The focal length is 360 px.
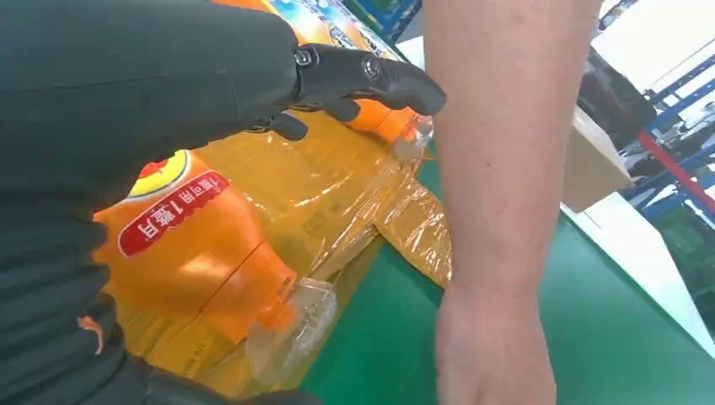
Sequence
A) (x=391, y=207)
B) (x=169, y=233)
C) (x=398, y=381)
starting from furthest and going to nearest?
(x=391, y=207) → (x=398, y=381) → (x=169, y=233)

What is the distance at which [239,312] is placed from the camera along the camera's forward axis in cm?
18.1

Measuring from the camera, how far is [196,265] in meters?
0.169

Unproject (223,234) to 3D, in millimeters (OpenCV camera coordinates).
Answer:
(-70, 15, 183)

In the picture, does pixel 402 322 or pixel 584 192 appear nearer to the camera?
pixel 402 322

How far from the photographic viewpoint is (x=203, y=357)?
210 mm

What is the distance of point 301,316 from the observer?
190 mm

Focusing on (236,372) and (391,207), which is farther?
(391,207)

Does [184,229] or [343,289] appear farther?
[343,289]

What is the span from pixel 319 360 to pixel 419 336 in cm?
10.6

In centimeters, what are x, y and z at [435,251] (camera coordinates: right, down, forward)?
(8.1, 5.2, 40.4)

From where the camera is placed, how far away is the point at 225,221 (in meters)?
0.186

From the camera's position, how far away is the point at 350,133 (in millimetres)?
441

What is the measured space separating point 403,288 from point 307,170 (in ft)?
0.482

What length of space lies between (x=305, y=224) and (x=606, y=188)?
0.724 metres

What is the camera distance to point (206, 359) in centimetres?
21.0

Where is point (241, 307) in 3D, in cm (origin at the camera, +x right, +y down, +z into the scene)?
(-6.1, 5.2, 18.1)

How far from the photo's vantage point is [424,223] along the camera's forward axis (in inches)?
16.58

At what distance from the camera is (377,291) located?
0.324 meters

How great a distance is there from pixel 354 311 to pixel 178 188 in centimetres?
17.4

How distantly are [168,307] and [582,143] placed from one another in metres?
0.790

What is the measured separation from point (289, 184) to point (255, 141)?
52 millimetres

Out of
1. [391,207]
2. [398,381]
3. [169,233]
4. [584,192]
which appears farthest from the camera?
[584,192]
